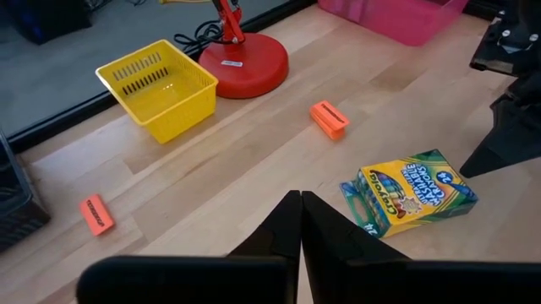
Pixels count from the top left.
Q: Need to know if the point at [489, 60] is further from the camera than the point at [55, 232]. Write 1 for yes and 0 for no.
A: 0
Q: How far is the point at [477, 139] from where the picture was taken? Reply in plain English.
A: The point at [477, 139] sits about 35.1 cm away.
Q: Based on this photo, what's the distance between the point at [57, 195] and the point at [268, 47]? Reply in plain English.
A: About 36.1 cm, straight-line.
